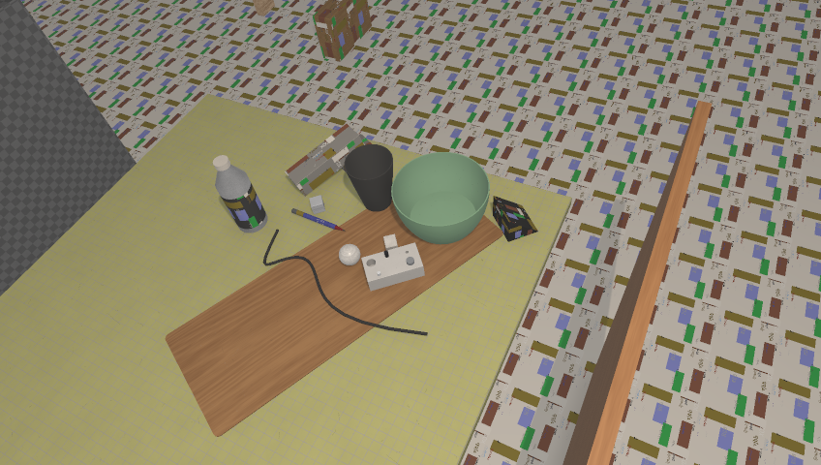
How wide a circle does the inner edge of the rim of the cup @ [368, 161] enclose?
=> 9.5 cm.
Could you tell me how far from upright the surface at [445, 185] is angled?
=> 26°.
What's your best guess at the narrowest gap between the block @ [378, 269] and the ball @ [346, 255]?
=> 1.0 cm.
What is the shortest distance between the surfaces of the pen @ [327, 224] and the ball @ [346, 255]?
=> 5.5 cm.
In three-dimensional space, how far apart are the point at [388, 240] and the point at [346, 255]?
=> 9.0 cm.
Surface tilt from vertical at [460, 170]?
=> 12°.
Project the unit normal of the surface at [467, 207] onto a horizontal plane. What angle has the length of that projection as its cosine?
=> 89°.
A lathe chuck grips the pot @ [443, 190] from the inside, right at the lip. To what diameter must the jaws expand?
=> 18.7 cm.
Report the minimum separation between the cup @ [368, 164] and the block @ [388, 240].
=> 8.1 cm.
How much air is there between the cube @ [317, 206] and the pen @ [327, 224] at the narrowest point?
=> 0.8 cm.
